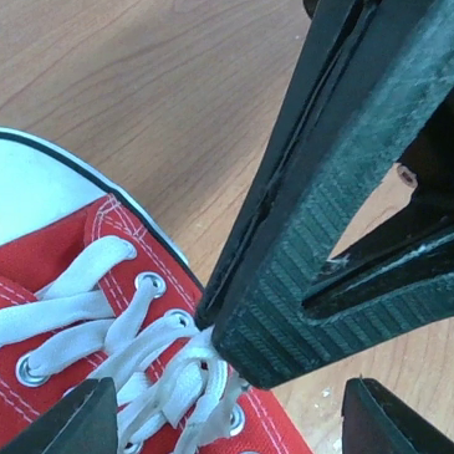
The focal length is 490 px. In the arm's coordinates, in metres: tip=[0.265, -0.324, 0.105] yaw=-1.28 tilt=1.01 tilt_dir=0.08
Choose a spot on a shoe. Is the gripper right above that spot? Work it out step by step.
Shoe: at (37, 282)
Spot straight below the gripper: (231, 410)
Gap right in the picture: about -0.045 m
Gap up in the picture: about 0.046 m
Picture right, in the arm's axes = (cos(yaw), sin(yaw)) = (cos(-1.28), sin(-1.28)) = (0.287, -0.958)
Picture up, in the arm's axes = (-sin(yaw), cos(yaw)) = (0.958, 0.287)
Move = gap right * picture right + gap up * picture up = -0.045 * (0.287, -0.958) + 0.046 * (0.958, 0.287) = (0.031, 0.056) m
Target = tip + move = (0.265, -0.324) + (0.031, 0.056) = (0.296, -0.268) m
Distance to move = sqrt(0.031^2 + 0.056^2) = 0.064 m
Lined up (within 0.02 m)? 0.064 >= 0.02, so no
